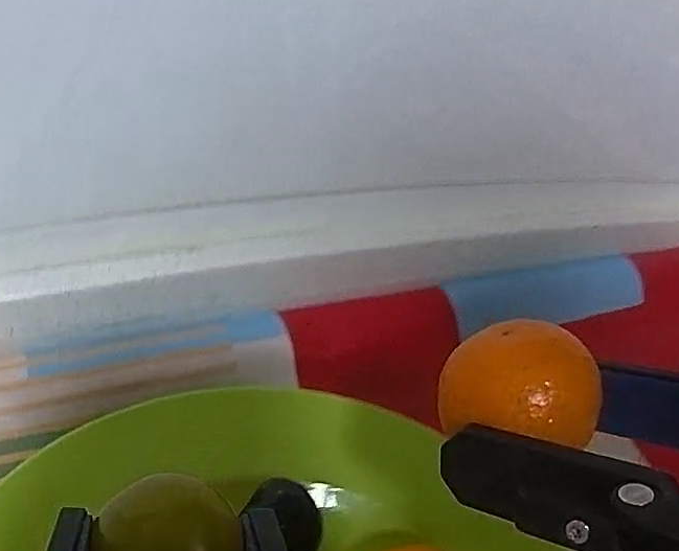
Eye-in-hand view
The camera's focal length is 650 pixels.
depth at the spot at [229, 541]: 4 in
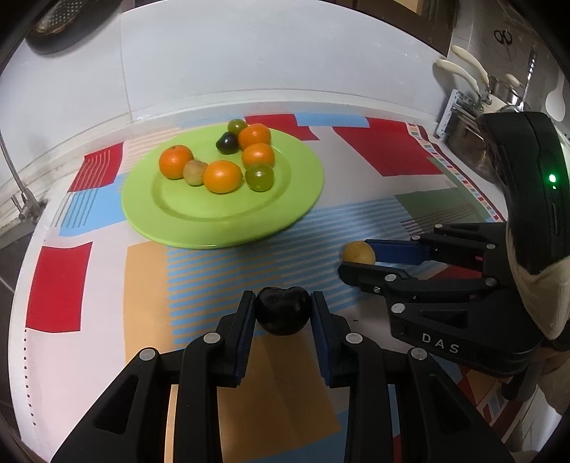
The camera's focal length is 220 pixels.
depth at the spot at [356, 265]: 6 in
